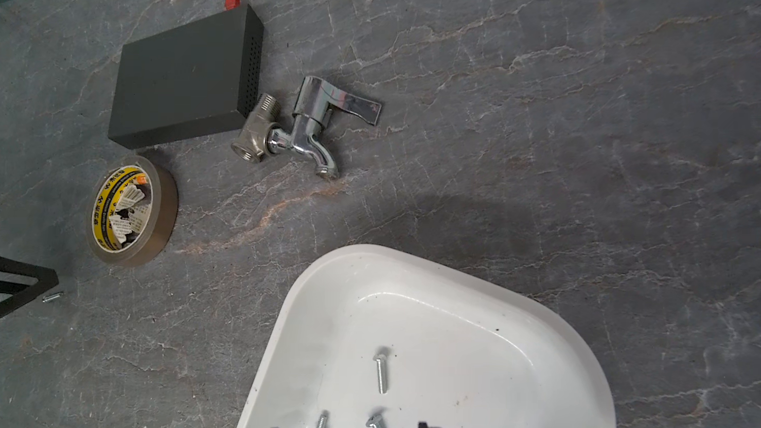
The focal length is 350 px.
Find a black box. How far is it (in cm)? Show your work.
Pixel: (189, 70)
Opposite edges: (175, 28), (195, 135)
Size in pixels = √((195 - 175)² + (135 - 28)²) = 109 px
Real size ≈ 10.9 cm
Distance from the camera = focal length × real size / size in pixels = 350 × 10.9 / 109 = 35.0 cm
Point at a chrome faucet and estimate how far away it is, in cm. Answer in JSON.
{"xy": [264, 139], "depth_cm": 28.1}
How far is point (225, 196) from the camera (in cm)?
31.6
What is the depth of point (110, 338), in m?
0.335
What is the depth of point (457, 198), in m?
0.242
